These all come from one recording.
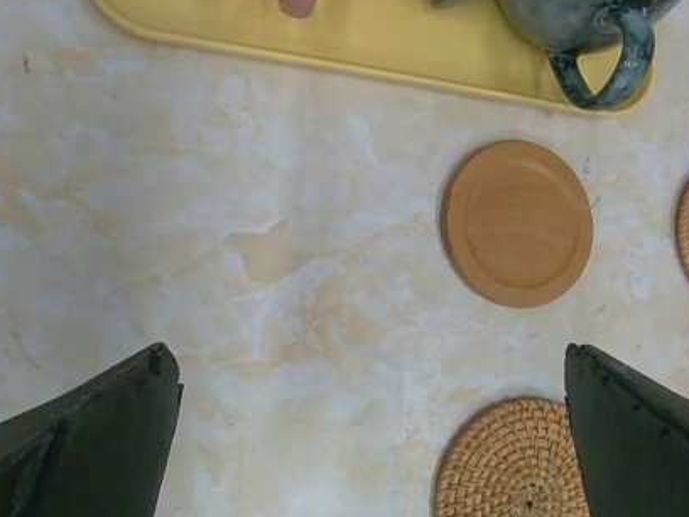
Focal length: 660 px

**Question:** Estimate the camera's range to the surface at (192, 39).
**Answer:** Approximately 306 mm

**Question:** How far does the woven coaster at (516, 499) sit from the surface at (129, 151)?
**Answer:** Approximately 258 mm

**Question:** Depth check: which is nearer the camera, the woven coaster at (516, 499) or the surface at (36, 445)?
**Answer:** The surface at (36, 445)

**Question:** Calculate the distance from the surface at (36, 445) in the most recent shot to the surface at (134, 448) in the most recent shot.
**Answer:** Approximately 33 mm

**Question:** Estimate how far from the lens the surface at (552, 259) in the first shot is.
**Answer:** Approximately 354 mm

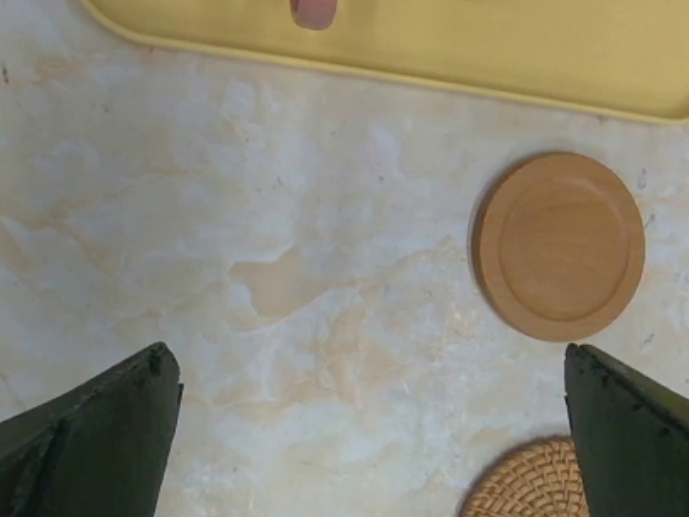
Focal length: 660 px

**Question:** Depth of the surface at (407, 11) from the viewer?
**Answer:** Approximately 295 mm

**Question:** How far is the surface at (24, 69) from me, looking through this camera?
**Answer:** Approximately 263 mm

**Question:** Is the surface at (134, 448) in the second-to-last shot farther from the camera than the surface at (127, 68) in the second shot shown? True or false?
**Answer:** False

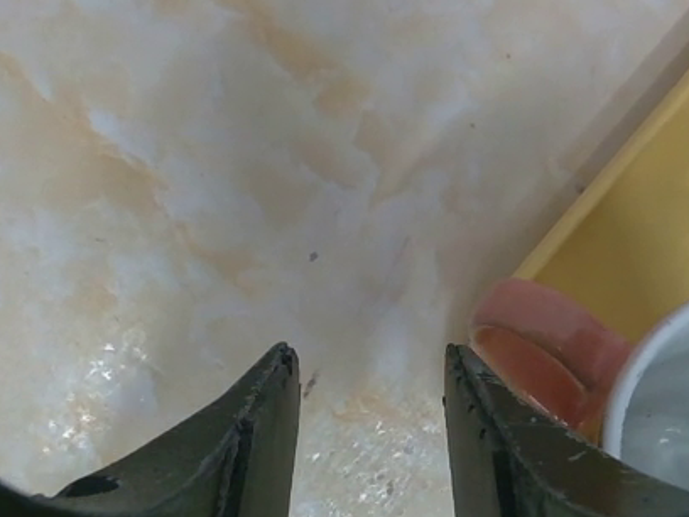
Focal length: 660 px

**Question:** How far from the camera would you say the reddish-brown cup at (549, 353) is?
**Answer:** Approximately 133 mm

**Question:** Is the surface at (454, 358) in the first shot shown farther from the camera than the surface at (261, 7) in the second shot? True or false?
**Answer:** True

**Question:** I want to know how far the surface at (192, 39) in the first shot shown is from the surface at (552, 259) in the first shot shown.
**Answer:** Approximately 213 mm

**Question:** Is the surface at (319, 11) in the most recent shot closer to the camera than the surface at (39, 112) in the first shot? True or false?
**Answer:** True

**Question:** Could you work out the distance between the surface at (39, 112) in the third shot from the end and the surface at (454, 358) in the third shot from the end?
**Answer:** Approximately 228 mm

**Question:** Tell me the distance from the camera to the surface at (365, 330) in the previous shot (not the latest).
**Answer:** Approximately 296 mm

